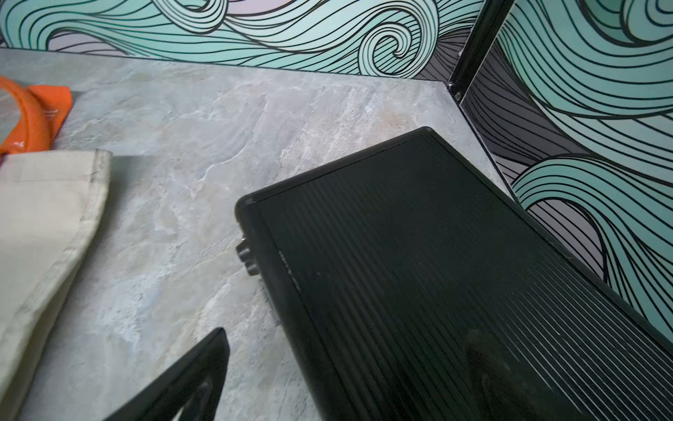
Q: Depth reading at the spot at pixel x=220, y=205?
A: 9.2 in.
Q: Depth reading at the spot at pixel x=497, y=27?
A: 15.3 in.
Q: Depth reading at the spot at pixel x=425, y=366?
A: 5.2 in.
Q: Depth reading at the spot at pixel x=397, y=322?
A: 5.7 in.
